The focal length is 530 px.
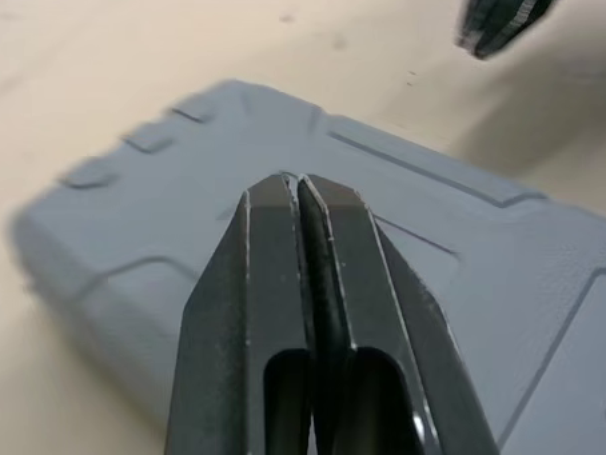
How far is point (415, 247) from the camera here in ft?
0.41

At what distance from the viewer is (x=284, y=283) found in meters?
0.06

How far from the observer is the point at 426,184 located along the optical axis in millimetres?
145

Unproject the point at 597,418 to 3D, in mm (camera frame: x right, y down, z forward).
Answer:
(51, 33, 93)

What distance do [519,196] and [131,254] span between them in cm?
10.0

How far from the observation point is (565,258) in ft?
0.39

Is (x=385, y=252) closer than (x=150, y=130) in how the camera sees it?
Yes

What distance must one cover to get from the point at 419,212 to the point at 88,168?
102mm

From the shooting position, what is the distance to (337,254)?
2.65 inches

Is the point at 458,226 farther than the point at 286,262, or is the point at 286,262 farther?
the point at 458,226

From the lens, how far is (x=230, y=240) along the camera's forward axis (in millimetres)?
71

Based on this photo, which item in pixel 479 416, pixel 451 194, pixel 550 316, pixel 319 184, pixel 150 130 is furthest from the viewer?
pixel 150 130

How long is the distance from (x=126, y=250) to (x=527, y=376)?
0.10m

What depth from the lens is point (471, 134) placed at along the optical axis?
239 millimetres

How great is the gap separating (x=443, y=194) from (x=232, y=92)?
0.292 ft

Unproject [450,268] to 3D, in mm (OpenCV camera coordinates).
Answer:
(33, 9, 119)

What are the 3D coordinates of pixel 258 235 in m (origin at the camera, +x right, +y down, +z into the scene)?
(-0.006, 0.001, 0.069)

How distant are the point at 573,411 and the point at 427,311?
0.162ft

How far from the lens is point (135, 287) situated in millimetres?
122

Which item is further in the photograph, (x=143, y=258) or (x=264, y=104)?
(x=264, y=104)

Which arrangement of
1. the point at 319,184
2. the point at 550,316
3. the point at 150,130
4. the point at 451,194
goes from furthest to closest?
the point at 150,130, the point at 451,194, the point at 550,316, the point at 319,184

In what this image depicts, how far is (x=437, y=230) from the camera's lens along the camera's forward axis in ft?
0.42
